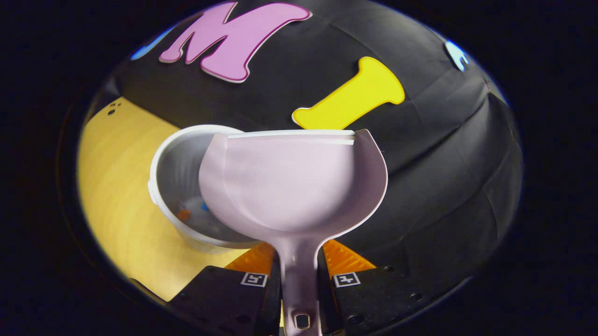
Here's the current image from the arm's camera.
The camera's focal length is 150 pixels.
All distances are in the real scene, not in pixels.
Work out how far the spot at pixel (248, 158) is from the spot at pixel (322, 190). No need to be exact.
10 centimetres.

What's the range from the camera to the spot at pixel (248, 158)? No need to be exact.
18 centimetres.

Depth to the spot at pixel (322, 190), please. No need to be exact.
16 centimetres.

How far away from the viewer does the spot at pixel (262, 201) sit? No need to be exact.
16 centimetres.

depth of the spot at pixel (323, 173)
No need to be exact.
17 centimetres.

